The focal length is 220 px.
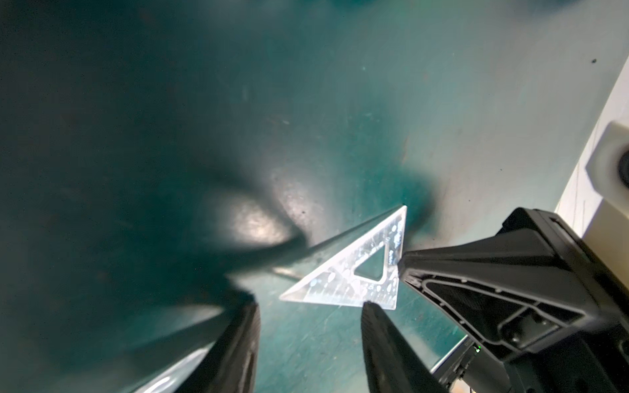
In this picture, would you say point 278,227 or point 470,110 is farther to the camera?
point 470,110

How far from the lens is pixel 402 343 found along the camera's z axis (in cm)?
7.2

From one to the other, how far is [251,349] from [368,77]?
10.9 cm

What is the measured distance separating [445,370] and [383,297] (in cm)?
29.5

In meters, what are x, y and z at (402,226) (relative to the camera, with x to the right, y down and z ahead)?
(0.055, 0.017, 0.141)

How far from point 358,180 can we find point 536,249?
10.8cm

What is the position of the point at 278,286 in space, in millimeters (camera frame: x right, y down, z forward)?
(-16, 37, 99)

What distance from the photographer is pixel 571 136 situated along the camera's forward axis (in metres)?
0.306

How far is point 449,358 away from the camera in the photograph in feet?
1.122

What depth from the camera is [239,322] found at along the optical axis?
0.266ft

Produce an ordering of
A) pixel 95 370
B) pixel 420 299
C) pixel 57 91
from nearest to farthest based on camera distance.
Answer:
pixel 57 91 < pixel 95 370 < pixel 420 299

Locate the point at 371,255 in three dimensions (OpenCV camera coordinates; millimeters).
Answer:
(33, 33, 133)

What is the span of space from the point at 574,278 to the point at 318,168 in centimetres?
14.0

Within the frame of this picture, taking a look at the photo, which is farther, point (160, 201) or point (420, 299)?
point (420, 299)

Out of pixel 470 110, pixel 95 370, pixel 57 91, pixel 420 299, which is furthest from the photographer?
pixel 420 299

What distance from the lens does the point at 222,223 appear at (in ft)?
0.248

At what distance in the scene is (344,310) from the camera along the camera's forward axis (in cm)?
13.8

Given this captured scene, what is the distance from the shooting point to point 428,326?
0.241 meters

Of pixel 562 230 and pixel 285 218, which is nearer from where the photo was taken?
pixel 285 218

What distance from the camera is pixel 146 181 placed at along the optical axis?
0.059 metres

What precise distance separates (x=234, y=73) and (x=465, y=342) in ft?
1.553

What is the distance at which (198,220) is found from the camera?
70 mm

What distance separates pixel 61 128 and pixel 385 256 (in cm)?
14.6
